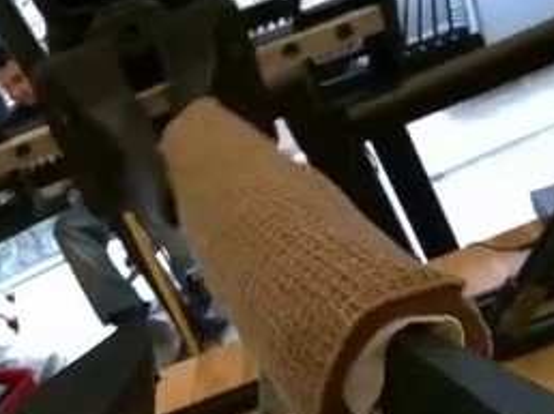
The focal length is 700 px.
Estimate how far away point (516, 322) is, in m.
0.552
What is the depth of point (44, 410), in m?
0.075
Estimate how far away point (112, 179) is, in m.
0.222
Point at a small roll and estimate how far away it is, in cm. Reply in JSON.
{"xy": [312, 282], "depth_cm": 11.1}
